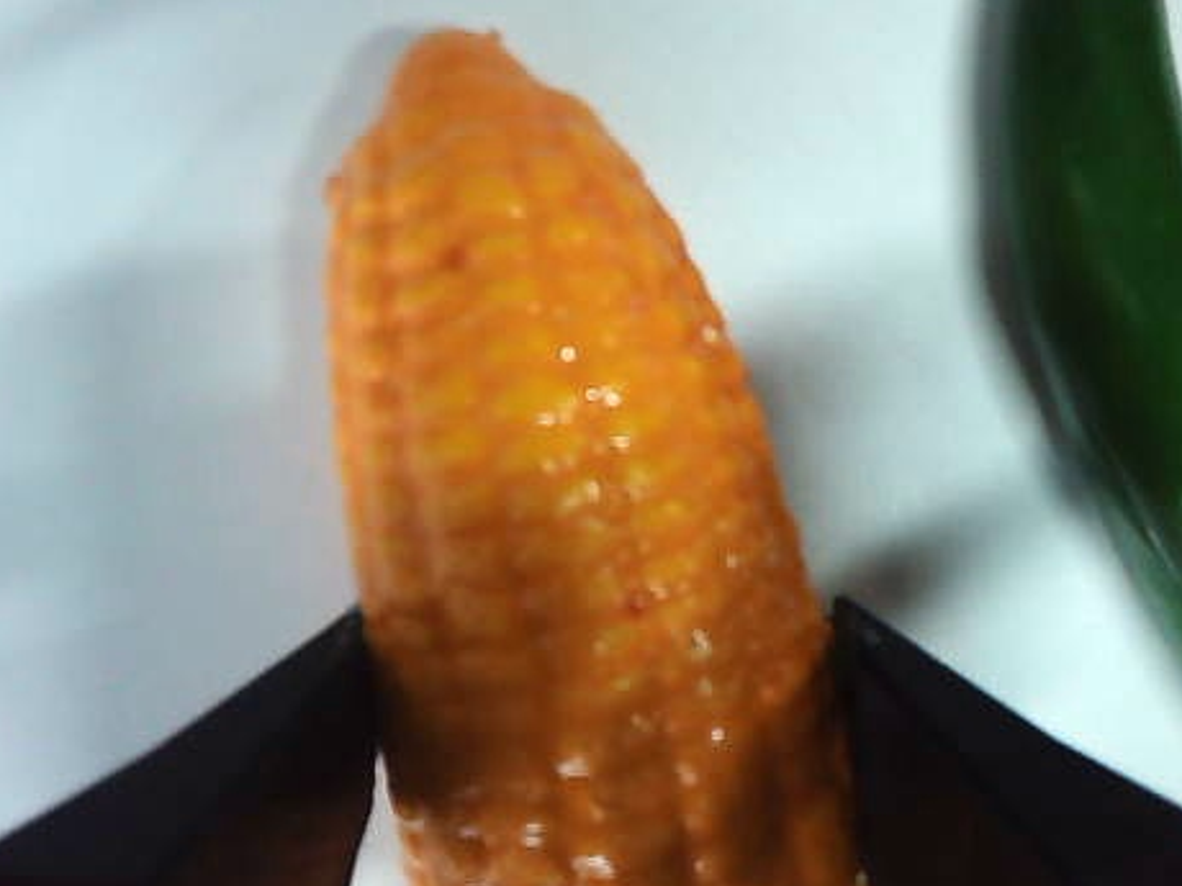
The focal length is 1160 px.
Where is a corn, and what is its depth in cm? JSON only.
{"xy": [551, 532], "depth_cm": 10.6}
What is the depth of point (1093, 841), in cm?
8.1
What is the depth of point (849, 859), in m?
0.114
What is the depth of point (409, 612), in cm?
11.1
